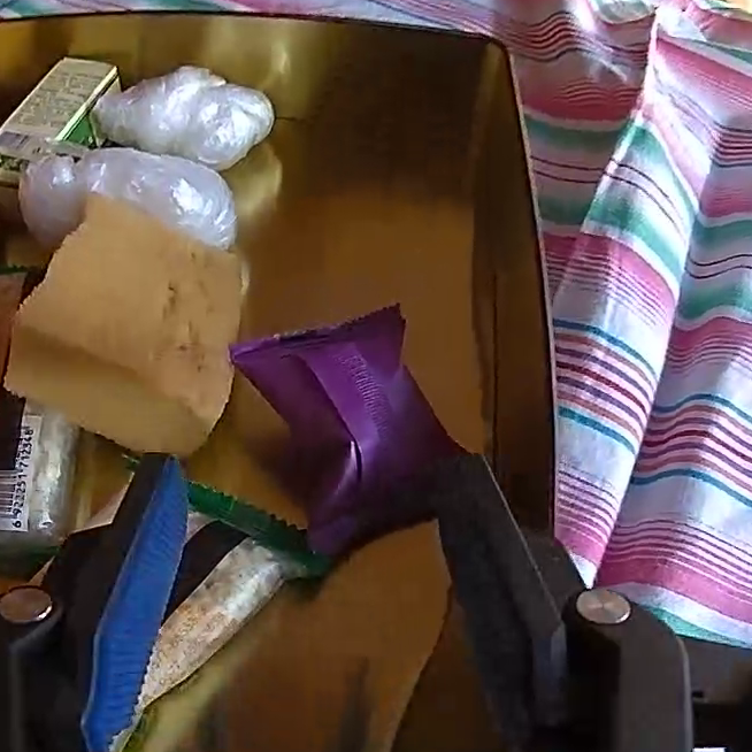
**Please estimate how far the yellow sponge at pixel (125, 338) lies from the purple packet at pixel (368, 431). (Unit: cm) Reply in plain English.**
The actual distance between the yellow sponge at pixel (125, 338) and the purple packet at pixel (368, 431) is close to 6.7 cm.

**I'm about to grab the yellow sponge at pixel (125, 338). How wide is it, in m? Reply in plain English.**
Edge to edge, the yellow sponge at pixel (125, 338) spans 0.057 m.

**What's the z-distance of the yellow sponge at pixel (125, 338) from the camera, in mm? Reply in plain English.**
The range from the camera to the yellow sponge at pixel (125, 338) is 178 mm.

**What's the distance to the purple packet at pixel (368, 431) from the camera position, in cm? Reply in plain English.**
Seen from the camera, the purple packet at pixel (368, 431) lies at a depth of 17.6 cm.

